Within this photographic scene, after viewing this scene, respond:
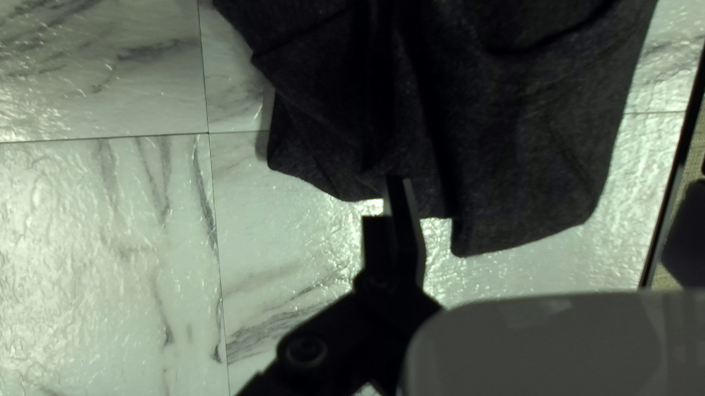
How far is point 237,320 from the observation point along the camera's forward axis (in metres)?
0.255

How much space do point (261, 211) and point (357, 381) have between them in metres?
0.146

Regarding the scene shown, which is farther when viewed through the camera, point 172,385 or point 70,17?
point 172,385

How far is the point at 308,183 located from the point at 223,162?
4.5 centimetres

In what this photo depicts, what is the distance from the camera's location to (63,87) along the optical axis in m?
0.192

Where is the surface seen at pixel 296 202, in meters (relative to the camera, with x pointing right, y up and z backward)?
(-0.029, -0.002, -0.244)

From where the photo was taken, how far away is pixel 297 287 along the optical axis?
0.262m

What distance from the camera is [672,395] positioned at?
66 millimetres

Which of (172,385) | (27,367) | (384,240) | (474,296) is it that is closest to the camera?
(384,240)

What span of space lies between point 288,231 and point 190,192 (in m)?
0.054

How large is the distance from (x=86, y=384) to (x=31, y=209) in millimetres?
98

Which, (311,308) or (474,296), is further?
(474,296)

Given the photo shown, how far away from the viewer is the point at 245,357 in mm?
265

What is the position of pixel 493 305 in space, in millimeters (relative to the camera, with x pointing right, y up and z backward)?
(24, -19, -81)

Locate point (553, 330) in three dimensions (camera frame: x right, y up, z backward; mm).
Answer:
(33, -22, -76)

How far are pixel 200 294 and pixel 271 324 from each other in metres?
0.045

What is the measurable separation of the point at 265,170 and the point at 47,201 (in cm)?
9.7

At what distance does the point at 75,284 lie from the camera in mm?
220

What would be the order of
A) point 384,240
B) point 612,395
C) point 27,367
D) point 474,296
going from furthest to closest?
point 474,296, point 27,367, point 384,240, point 612,395

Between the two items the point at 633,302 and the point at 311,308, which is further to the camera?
the point at 311,308

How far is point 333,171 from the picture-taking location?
213 mm

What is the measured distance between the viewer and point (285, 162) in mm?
221

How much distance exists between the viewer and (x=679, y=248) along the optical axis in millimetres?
147
